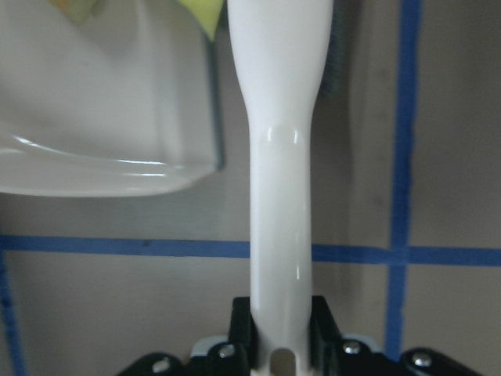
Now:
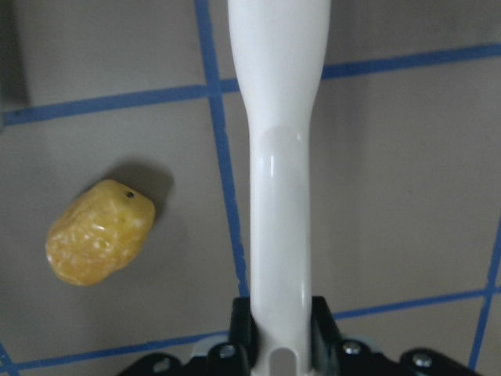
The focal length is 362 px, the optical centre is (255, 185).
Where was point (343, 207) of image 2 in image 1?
out of view
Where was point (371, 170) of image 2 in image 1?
out of view
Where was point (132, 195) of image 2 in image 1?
hidden
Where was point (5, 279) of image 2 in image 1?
out of view
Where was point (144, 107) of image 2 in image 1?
hidden
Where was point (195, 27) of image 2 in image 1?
[390, 170]
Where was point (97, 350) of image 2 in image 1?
out of view
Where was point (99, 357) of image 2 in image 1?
out of view
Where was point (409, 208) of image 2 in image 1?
out of view
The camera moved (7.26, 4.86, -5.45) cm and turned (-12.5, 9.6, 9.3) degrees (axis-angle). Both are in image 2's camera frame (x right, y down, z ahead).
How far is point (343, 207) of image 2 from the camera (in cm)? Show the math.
Same point in image 1: out of view, so can't triangulate
Depth ≈ 31.0 cm
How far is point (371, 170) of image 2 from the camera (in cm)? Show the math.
Same point in image 1: out of view, so can't triangulate
Depth ≈ 29.7 cm
